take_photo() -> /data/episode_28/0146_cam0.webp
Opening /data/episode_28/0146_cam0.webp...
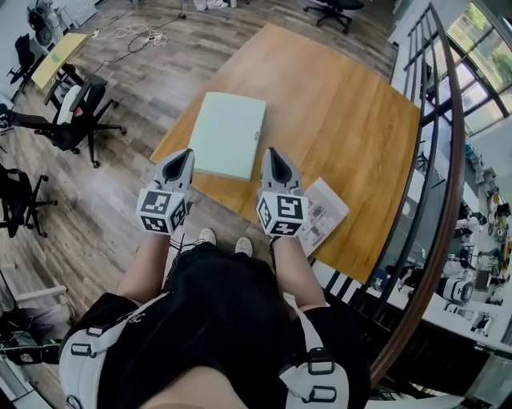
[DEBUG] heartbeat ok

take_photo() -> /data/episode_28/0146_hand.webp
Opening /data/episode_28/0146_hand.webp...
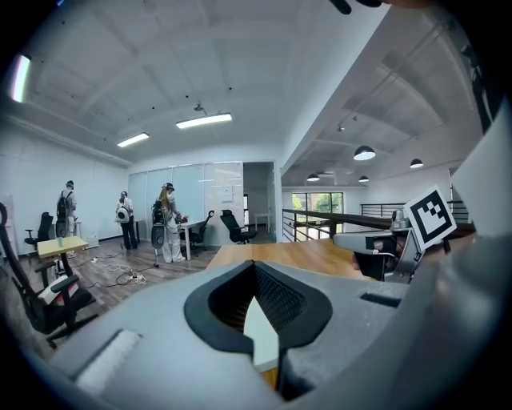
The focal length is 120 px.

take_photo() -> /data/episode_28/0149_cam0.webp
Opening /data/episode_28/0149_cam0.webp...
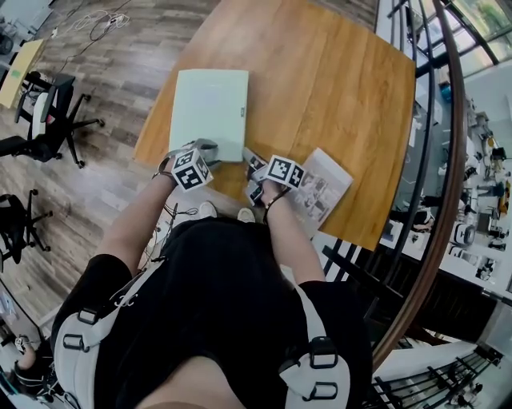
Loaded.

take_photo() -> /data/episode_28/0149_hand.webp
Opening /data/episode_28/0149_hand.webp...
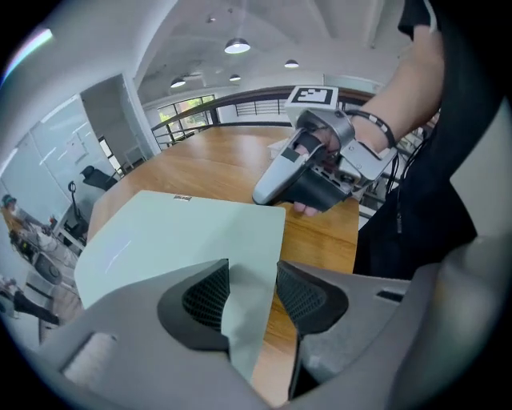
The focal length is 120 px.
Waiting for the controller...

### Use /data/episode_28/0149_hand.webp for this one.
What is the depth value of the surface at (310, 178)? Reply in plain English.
0.15 m or so.

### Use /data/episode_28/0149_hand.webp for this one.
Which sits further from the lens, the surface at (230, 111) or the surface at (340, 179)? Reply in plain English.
The surface at (230, 111) lies farther out.

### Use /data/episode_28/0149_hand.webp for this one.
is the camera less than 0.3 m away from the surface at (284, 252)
Yes.

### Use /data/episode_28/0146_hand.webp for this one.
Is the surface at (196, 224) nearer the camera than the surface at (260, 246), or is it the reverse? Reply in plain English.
The surface at (260, 246), by the look of it.

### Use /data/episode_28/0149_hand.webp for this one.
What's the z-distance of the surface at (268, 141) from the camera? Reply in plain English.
The surface at (268, 141) sits about 0.47 m away.

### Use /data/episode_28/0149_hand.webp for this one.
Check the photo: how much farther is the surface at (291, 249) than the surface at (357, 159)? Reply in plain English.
0.06 m.

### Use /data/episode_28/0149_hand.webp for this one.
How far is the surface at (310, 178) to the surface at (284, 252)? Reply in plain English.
Roughly 0.11 m in a straight line.

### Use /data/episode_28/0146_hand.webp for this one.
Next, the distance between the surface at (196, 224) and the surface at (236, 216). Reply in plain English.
It's about 1.09 m.

